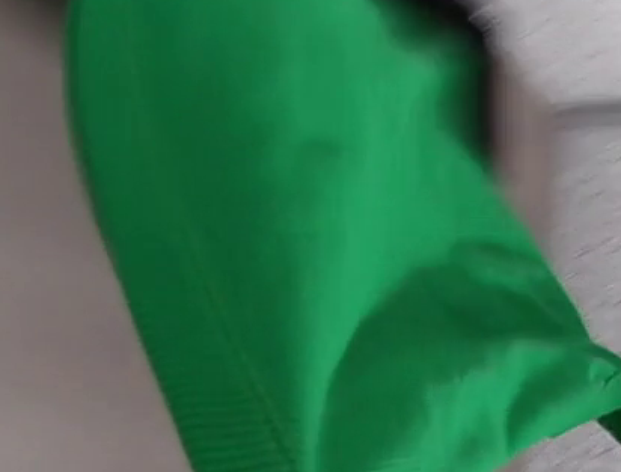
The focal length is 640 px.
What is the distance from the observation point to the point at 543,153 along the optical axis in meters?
0.832

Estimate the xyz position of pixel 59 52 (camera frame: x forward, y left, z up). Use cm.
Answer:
(28.9, 12.3, 9.4)

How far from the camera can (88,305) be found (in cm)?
30.3

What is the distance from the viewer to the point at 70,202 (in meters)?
0.295

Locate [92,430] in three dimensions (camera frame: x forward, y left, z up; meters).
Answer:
(0.301, 0.111, -0.099)

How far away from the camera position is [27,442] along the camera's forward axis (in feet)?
0.892

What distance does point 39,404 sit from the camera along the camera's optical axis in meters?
0.278

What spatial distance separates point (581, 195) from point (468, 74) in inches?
14.26

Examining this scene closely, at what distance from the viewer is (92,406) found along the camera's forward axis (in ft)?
0.988

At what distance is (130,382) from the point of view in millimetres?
321

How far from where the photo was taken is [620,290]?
83.7 cm

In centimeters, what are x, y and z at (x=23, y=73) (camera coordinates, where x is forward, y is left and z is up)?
(27.4, 13.5, 8.0)

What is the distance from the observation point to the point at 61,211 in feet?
0.954

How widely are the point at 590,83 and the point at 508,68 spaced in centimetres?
14.2
